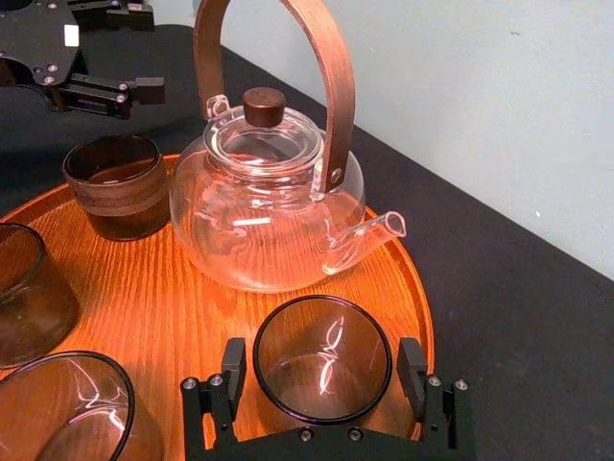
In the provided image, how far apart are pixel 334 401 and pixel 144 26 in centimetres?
31.7

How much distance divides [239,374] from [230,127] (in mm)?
162

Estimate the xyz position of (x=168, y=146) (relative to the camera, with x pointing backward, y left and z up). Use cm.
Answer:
(-41.9, 15.7, 10.0)

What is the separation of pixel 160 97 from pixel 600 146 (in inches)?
12.87

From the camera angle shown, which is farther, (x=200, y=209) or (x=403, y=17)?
(x=403, y=17)

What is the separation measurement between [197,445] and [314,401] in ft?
0.258

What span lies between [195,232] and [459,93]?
27.2cm

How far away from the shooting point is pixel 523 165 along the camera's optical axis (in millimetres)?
333

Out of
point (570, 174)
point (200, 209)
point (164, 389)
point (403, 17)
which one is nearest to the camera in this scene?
point (164, 389)

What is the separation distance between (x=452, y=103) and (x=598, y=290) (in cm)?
20.5

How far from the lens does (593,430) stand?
0.220m

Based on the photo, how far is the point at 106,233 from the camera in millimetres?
299

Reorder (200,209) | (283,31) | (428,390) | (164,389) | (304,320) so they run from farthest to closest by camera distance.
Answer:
(283,31)
(200,209)
(164,389)
(304,320)
(428,390)

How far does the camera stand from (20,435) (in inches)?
6.93

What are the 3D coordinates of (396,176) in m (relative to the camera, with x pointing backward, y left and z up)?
(-0.398, -0.092, 0.063)

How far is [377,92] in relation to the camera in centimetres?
43.0

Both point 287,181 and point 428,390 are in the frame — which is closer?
point 428,390

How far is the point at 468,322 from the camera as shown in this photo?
270 mm

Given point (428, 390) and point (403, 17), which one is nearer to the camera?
point (428, 390)

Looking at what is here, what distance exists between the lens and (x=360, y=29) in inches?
16.18

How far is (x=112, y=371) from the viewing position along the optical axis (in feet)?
0.569

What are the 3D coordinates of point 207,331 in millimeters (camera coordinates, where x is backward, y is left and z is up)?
(-251, 68, -63)

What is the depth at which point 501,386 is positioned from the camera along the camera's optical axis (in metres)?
0.236
